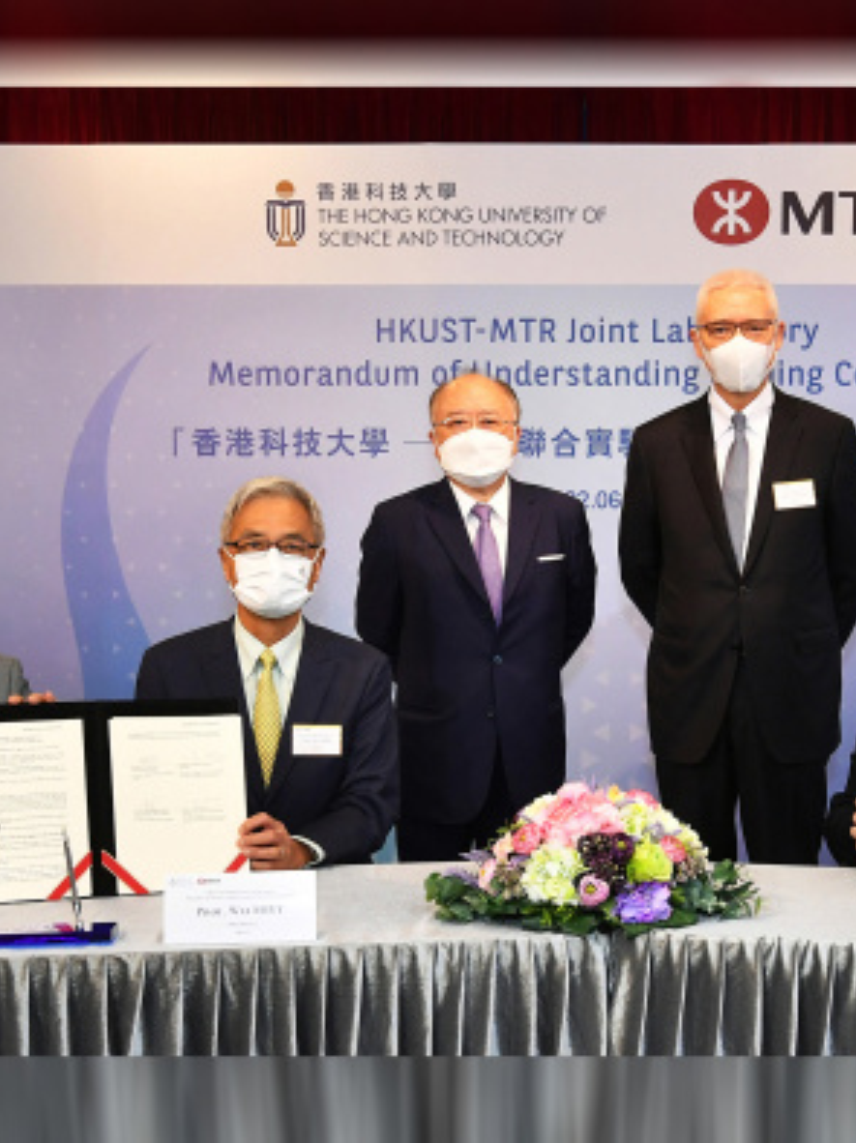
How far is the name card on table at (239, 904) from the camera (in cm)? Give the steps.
Endpoints: (162, 911), (318, 906)
Actual size ≈ 25.7 cm
Apparent size = √((318 - 162)² + (911 - 906)²) = 156 px
Focal length ≈ 1600 px
Depth = focal length · actual size / apparent size = 1600 · 25.7 / 156 = 263.6 cm
